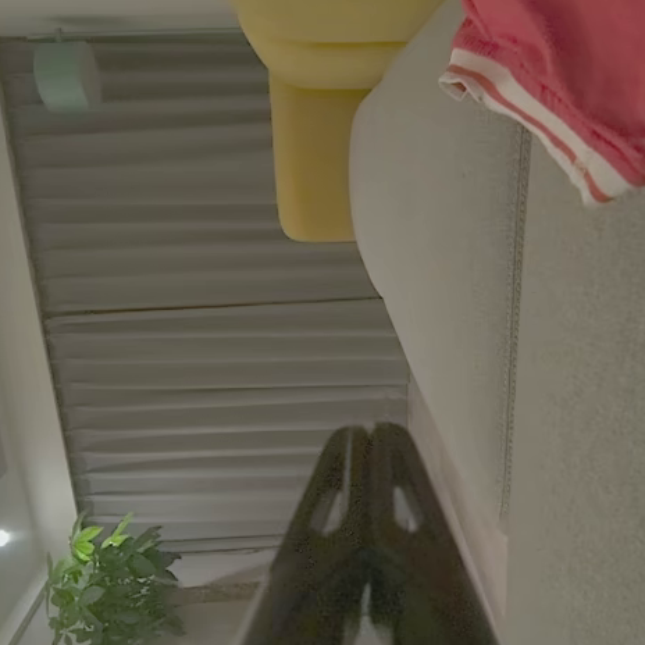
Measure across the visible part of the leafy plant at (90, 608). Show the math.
Real size ~ 70.9 cm
Edges: (52, 641), (161, 550)
Apparent size = sqrt((161 - 52)**2 + (641 - 550)**2) = 142 px
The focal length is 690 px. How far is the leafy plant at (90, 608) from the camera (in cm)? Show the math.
Distance from the camera = focal length * real size / apparent size = 690 * 70.9 / 142 = 344.5 cm
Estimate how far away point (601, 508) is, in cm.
27.0
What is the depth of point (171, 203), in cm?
362.0
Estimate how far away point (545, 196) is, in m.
0.343
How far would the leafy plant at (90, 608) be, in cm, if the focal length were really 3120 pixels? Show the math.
Distance from the camera = focal length * real size / apparent size = 3120 * 70.9 / 142 = 1557.8 cm
